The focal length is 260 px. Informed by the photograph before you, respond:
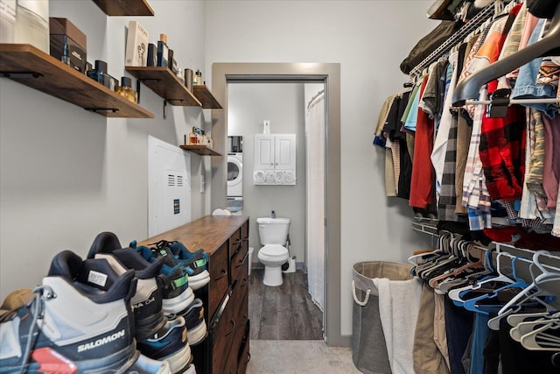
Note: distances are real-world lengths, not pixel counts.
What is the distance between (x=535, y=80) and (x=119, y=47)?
139cm

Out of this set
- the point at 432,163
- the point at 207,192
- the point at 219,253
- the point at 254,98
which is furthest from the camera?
the point at 254,98

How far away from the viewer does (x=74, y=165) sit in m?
0.74

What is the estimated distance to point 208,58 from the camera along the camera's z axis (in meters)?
2.12

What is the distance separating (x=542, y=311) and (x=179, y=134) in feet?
6.16

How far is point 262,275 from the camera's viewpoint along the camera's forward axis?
138 inches

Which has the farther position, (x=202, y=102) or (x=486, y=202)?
(x=202, y=102)

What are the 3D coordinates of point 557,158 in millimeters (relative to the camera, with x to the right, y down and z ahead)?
(869, -90, 824)

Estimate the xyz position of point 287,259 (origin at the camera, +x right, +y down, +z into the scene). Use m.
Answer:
(0.09, 0.88, 3.21)

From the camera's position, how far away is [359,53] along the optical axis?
2111mm

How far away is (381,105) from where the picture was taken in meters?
2.10

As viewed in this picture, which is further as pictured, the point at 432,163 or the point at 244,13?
the point at 244,13

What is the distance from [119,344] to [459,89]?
0.70 meters

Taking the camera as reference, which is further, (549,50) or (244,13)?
(244,13)

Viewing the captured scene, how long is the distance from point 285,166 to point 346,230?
1.63 m

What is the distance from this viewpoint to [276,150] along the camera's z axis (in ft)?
11.6

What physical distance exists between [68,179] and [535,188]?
1.41 meters

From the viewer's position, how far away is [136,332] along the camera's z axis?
1.69 ft

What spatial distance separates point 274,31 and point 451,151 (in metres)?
1.65

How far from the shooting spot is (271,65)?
2.11 m

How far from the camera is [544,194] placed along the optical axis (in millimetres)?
844

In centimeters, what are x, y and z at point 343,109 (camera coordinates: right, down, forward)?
(51, -62, 211)

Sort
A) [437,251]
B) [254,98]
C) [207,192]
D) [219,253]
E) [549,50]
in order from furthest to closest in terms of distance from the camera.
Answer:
[254,98]
[207,192]
[437,251]
[219,253]
[549,50]
